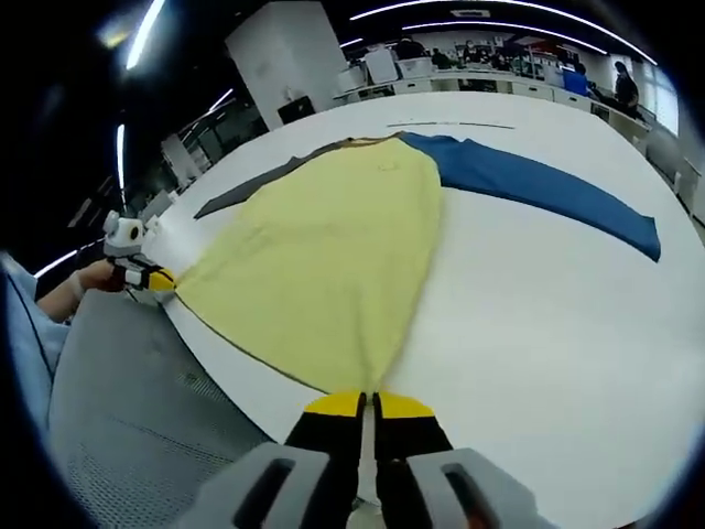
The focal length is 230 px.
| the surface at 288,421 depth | 0.130m |
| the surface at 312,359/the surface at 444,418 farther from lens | The surface at 312,359 |
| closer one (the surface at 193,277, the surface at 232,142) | The surface at 193,277 |
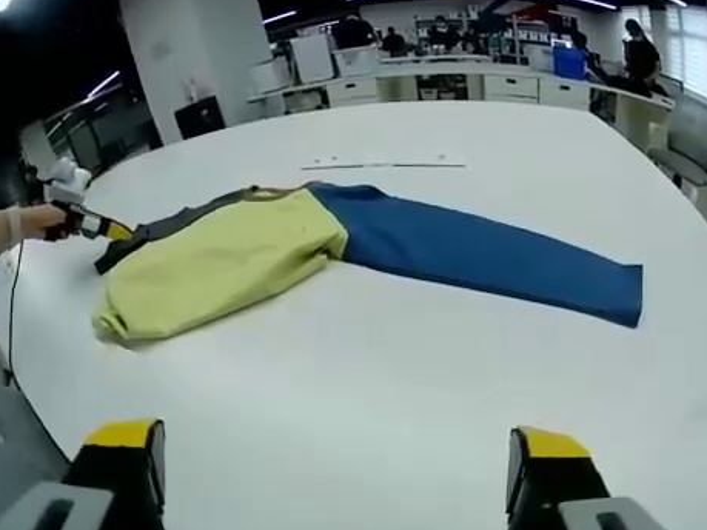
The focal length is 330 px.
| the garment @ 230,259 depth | 0.339m |
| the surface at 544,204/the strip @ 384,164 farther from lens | The strip @ 384,164 |
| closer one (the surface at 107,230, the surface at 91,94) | The surface at 107,230 |
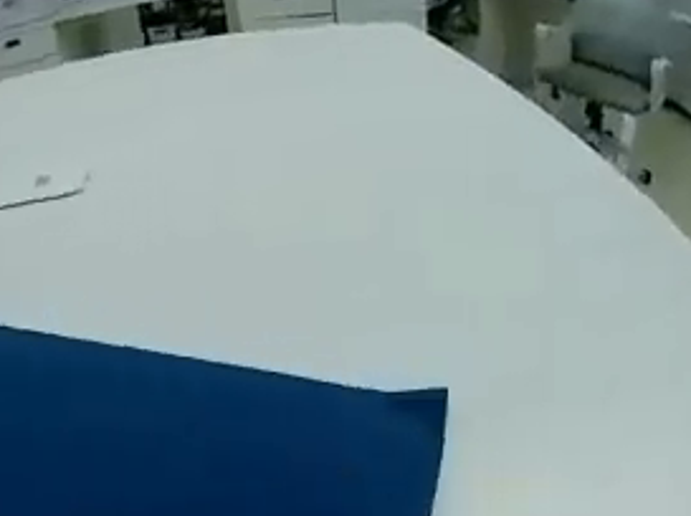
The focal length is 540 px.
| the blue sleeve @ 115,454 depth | 0.187m |
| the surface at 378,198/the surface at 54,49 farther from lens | The surface at 54,49 |
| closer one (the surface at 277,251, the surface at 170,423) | The surface at 170,423 |
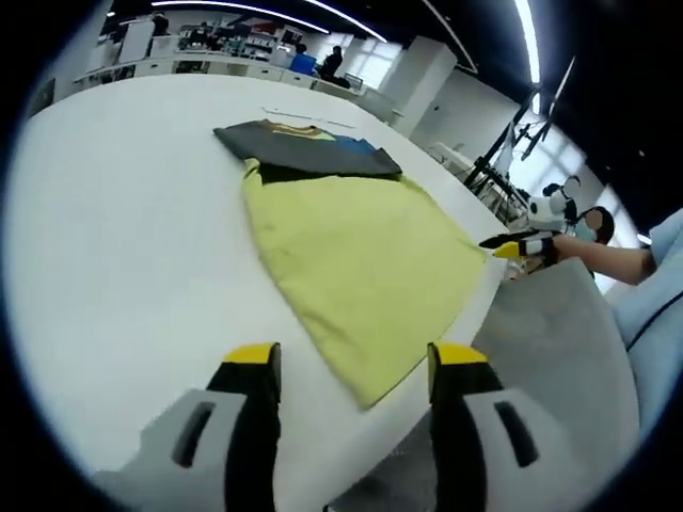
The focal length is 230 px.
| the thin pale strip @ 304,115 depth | 0.508m |
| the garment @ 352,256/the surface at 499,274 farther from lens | The surface at 499,274 |
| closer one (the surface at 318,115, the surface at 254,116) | The surface at 254,116 |
